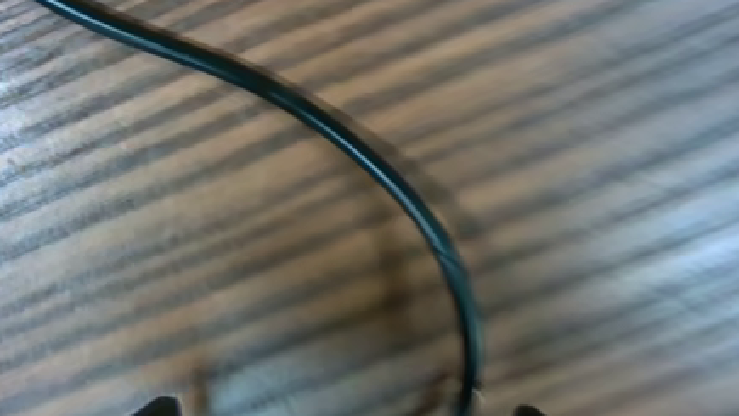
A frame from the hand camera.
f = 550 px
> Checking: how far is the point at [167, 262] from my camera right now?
9.4 centimeters
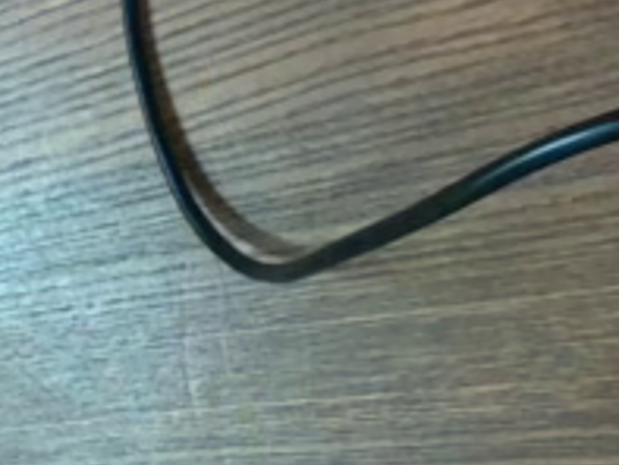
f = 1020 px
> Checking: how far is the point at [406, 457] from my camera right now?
18.4 centimeters
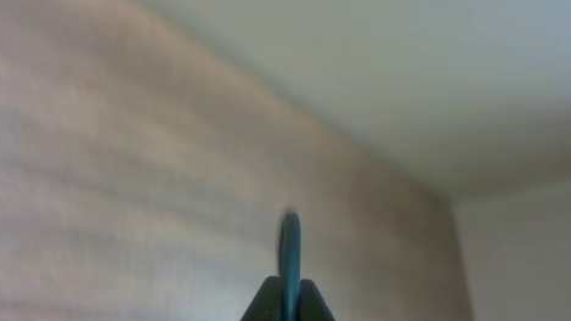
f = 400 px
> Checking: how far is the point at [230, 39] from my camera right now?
52.0 centimeters
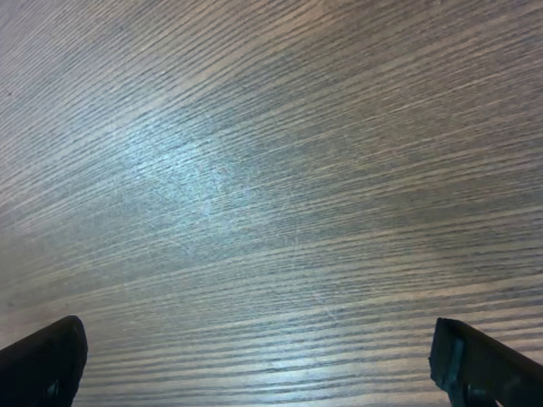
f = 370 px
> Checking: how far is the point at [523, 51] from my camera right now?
12.8 centimeters
